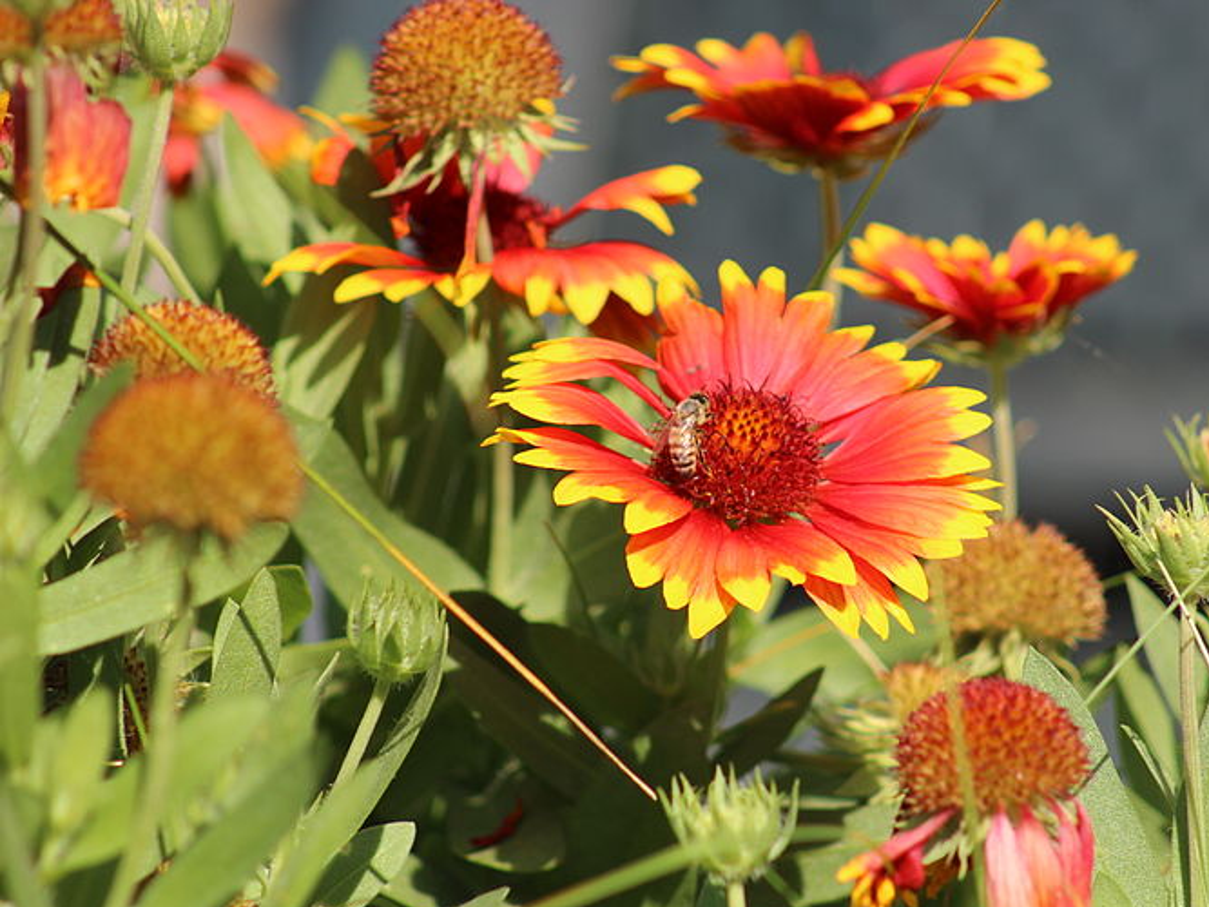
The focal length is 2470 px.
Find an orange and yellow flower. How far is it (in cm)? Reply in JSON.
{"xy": [762, 454], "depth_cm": 40.0}
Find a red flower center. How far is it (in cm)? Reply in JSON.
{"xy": [744, 458], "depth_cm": 39.8}
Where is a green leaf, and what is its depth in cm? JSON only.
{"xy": [336, 824], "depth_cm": 27.2}
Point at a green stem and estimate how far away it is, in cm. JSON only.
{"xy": [1193, 784], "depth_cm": 34.1}
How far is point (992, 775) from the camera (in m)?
0.32
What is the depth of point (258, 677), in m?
0.34
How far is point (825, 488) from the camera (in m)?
0.41
